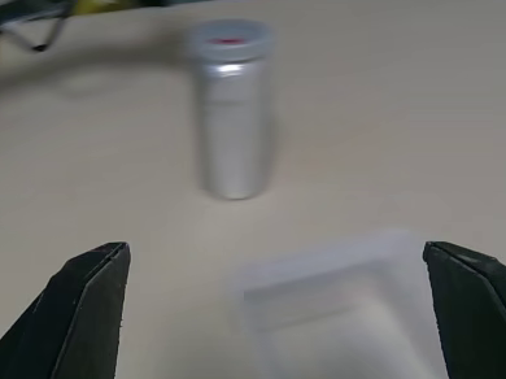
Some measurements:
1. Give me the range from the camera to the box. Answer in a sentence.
Looking through the camera, the box is about 26.5 cm away.
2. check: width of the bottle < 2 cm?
nope
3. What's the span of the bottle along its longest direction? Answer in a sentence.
The length of the bottle is about 12.0 cm.
